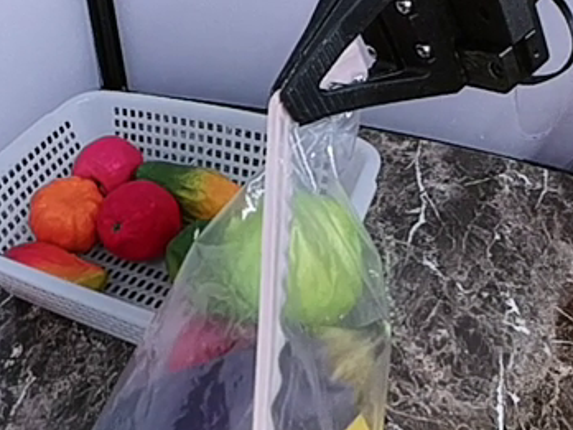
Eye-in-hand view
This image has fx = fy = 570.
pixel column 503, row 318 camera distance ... 49 cm
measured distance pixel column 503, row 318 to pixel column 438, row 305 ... 6 cm
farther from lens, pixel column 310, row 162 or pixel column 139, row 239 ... pixel column 139, row 239
